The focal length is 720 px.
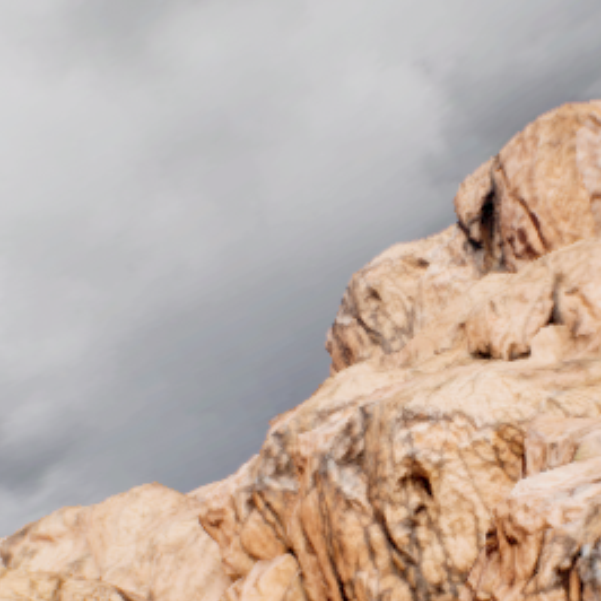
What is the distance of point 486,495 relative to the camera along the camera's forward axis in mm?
38703

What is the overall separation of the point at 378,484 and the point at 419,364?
2317 centimetres

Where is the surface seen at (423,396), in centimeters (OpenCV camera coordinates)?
(765, 596, 4333)

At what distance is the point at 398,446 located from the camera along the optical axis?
1660 inches

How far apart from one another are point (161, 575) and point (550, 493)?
51.4m

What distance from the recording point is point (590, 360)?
1834 inches

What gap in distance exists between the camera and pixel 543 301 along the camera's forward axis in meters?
55.3

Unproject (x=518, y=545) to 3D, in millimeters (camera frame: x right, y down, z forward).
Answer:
(8172, 9210, 25177)

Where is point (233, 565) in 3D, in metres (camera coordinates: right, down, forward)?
(-5.62, 23.39, 62.57)

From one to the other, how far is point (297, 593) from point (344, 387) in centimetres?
1792

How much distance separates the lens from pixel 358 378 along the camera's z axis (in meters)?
62.7

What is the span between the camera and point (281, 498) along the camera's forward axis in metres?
58.6

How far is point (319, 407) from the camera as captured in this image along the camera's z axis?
60.2 metres

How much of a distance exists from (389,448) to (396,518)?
427 cm

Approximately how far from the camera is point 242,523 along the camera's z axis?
6205 centimetres

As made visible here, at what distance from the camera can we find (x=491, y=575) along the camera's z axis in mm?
28469

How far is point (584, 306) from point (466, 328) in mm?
10790
